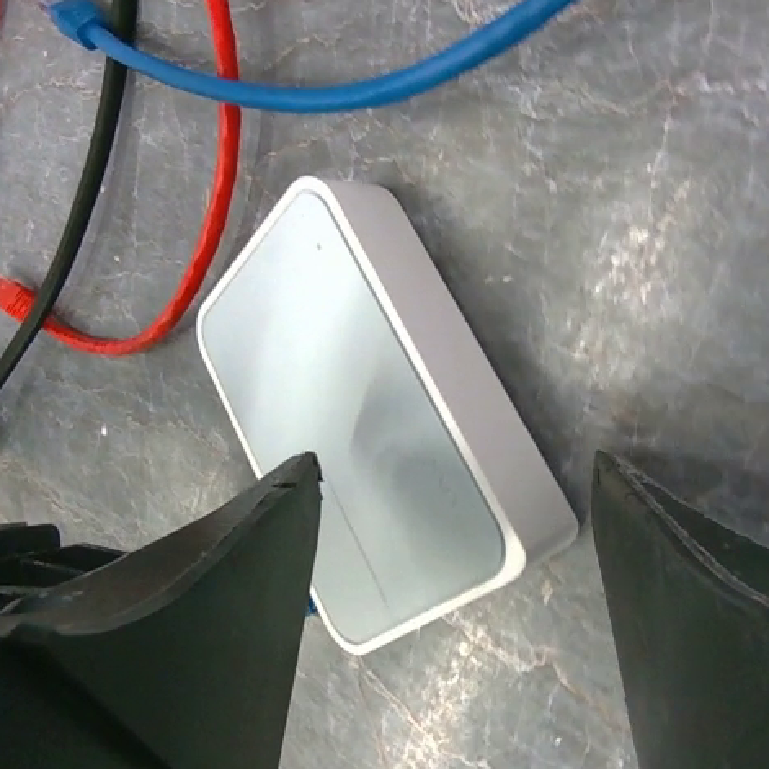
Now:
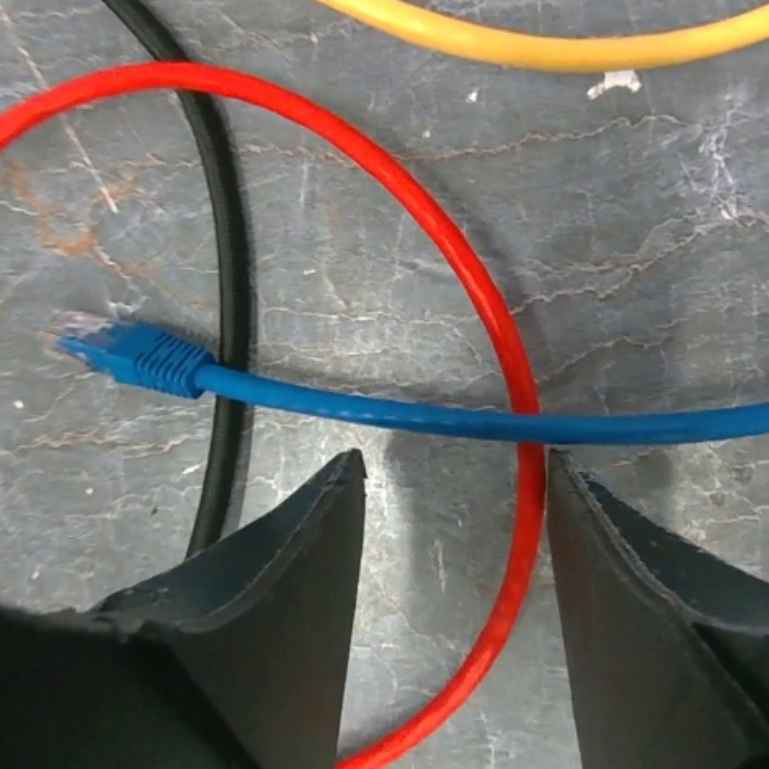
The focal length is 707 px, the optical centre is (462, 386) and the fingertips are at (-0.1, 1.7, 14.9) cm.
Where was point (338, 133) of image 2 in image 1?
out of view
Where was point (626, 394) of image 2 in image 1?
[310, 86]
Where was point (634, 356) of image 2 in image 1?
[318, 53]
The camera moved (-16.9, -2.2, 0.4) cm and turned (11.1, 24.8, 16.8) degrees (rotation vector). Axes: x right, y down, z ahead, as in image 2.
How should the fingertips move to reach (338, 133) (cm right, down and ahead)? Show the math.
Same point in image 1: out of view, so can't triangulate
Estimated depth ~ 14.9 cm
Right of the camera = (x - centre x) * depth / focal length = (338 - 462) * 14.9 / 707 = -2.6 cm
Down from the camera = (y - centre y) * depth / focal length = (133 - 386) * 14.9 / 707 = -5.3 cm
From the fingertips = (right, down, depth) - fingertips = (-2.6, -5.3, 14.9) - (-0.1, 1.7, 14.9) = (-2.5, -7.0, 0.0) cm
Is that point where the fingertips would close? no
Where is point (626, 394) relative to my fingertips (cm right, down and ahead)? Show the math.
Same point in image 1: (310, 86)
Lens distortion: small
Without the rotation = (310, 86) rotated by (-11.1, -24.8, -16.8) degrees = (-126, 301)
Disparity in x = -126 - 626 = -752 px
Pixels from centre = -126 - 462 = -588 px
Depth = (focal length * move right - pixels from centre * move ahead) / disparity = (707 * (-16.9) - (-588) * 0.4) / (-752) = (-11948.3 - (-235.2)) / (-752) = -11713.1 / (-752) = 15.6 cm
Right of the camera = (x - centre x) * depth / focal length = (626 - 462) * 15.6 / 707 = 3.6 cm
Down from the camera = (y - centre y) * depth / focal length = (394 - 386) * 15.6 / 707 = 0.2 cm
From the fingertips = (right, down, depth) - fingertips = (3.6, 0.2, 15.6) - (-0.1, 1.7, 14.9) = (3.7, -1.5, 0.7) cm
Is that point where the fingertips would close? no
